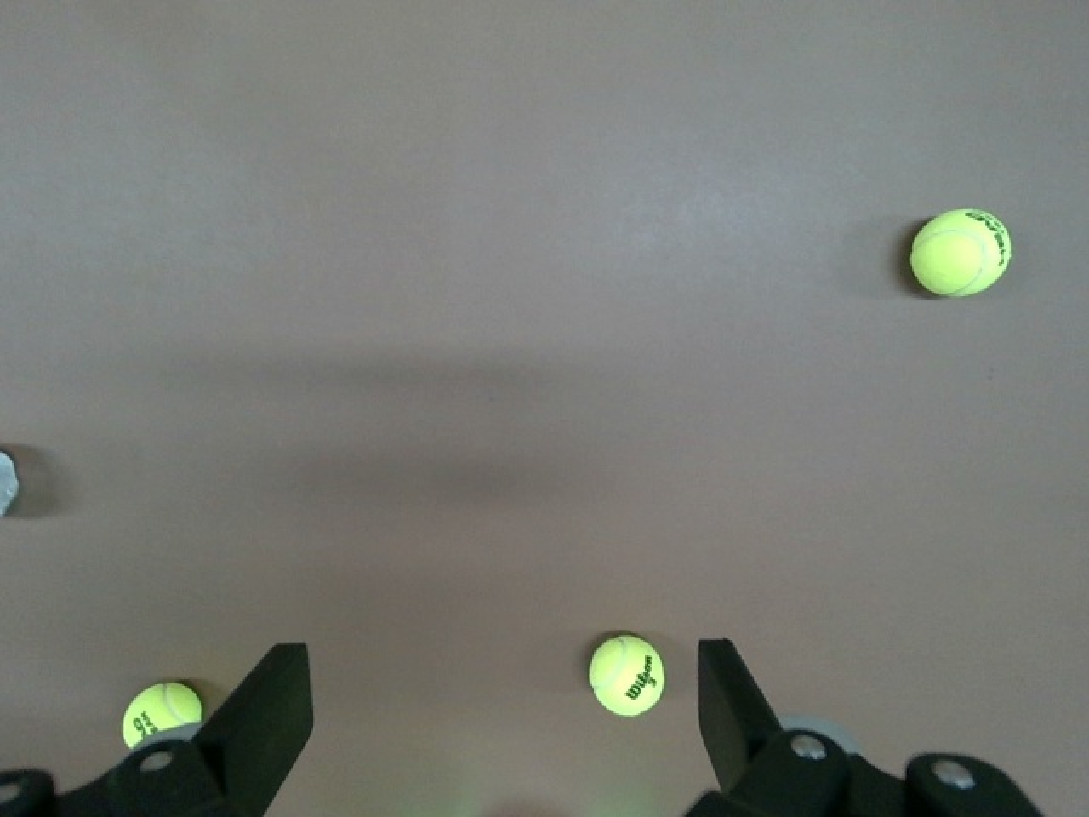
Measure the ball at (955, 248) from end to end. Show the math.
Physical size ≈ 6.5 cm
Opposite edges: (929, 222), (991, 283)
Size in pixels = √((991 − 929)² + (283 − 222)²) = 87 px
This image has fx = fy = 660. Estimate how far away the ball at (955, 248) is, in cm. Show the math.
Depth = focal length × physical size ÷ size in pixels = 660 × 6.5 ÷ 87 = 49.3 cm
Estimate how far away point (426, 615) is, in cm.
64.6
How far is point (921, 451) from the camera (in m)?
0.58
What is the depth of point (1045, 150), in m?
0.52
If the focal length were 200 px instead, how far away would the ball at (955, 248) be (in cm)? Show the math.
Depth = focal length × physical size ÷ size in pixels = 200 × 6.5 ÷ 87 = 14.9 cm
